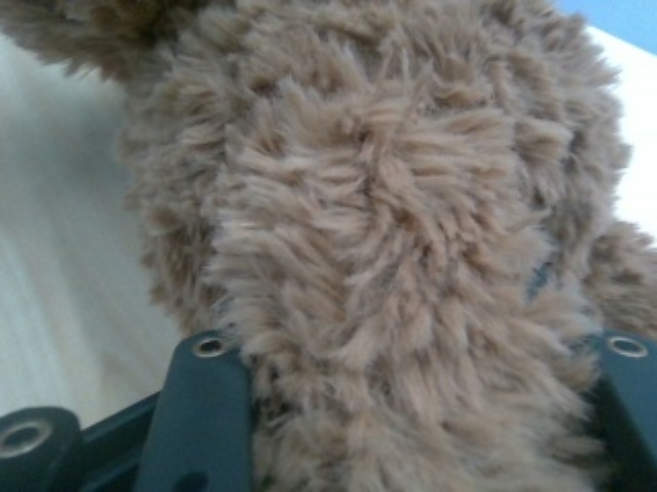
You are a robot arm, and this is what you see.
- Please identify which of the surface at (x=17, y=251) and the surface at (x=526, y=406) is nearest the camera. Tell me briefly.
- The surface at (x=526, y=406) sits closer.
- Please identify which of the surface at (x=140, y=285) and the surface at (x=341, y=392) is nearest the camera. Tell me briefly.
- The surface at (x=341, y=392) sits closer.
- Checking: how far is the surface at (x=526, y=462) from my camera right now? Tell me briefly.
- That's 6.0 centimeters.
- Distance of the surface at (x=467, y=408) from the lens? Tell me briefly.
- I'd estimate 6.2 centimeters.
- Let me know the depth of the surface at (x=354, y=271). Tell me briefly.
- It's 6.6 centimeters away.
